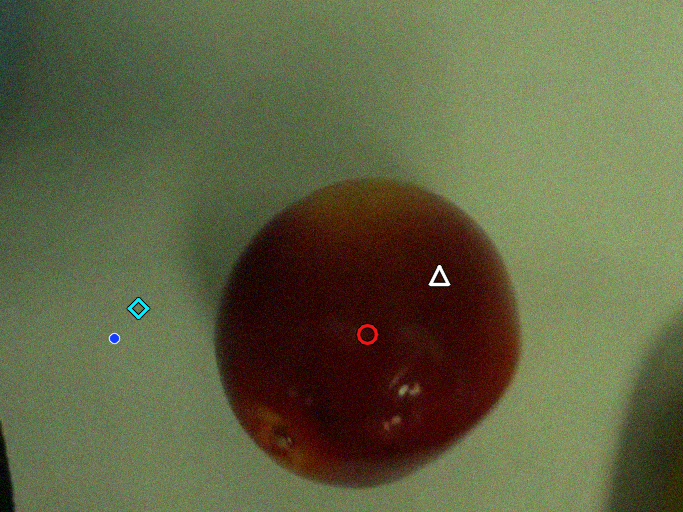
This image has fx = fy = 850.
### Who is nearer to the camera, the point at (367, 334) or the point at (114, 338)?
point at (367, 334)

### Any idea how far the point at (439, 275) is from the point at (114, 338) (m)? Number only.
0.121

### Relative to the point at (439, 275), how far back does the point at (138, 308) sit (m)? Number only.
0.075

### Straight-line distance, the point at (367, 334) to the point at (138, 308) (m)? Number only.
0.107

